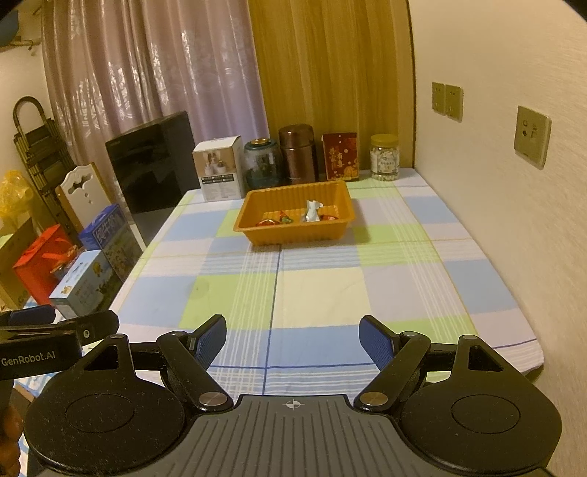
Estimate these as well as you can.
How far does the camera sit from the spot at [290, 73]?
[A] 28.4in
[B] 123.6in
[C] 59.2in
[A] 28.4in
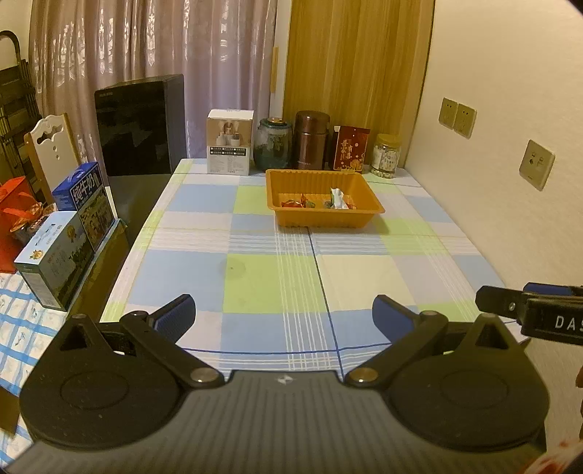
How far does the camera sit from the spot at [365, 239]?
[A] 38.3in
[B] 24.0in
[B] 24.0in
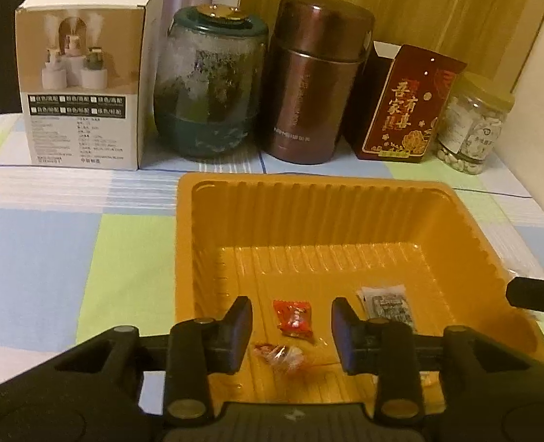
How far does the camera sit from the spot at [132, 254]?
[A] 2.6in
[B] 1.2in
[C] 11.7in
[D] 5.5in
[C] 11.7in
